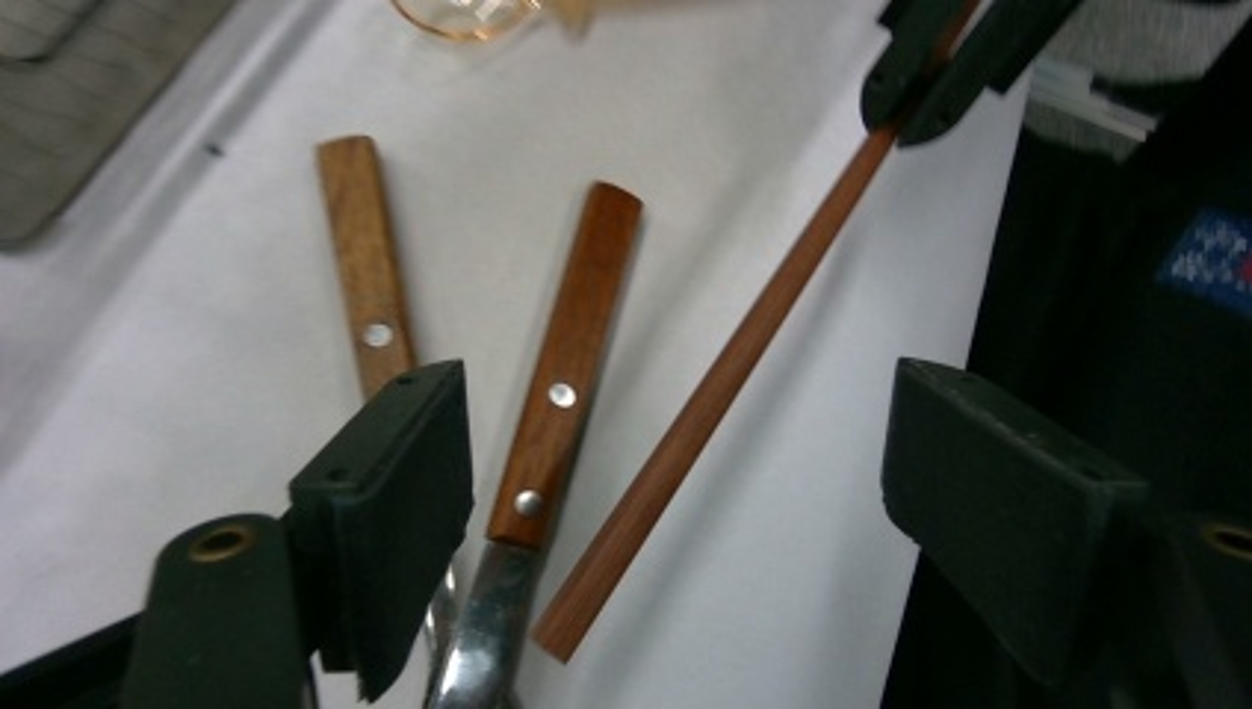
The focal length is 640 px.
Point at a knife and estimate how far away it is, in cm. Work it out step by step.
Pixel: (488, 633)
Endpoints: (512, 444), (571, 463)
Size in the image = √((571 − 512)² + (463 − 444)²) = 62 px
True size ≈ 1.5 cm
Depth = focal length × true size / size in the image = 640 × 1.5 / 62 = 15.5 cm
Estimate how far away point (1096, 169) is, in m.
0.283
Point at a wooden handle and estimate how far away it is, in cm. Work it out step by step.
Pixel: (562, 382)
Endpoints: (516, 543), (621, 189)
Size in the image = √((621 − 516)² + (543 − 189)²) = 369 px
True size ≈ 9.6 cm
Depth = focal length × true size / size in the image = 640 × 9.6 / 369 = 16.7 cm
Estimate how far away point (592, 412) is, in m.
0.167
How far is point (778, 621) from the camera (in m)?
0.155
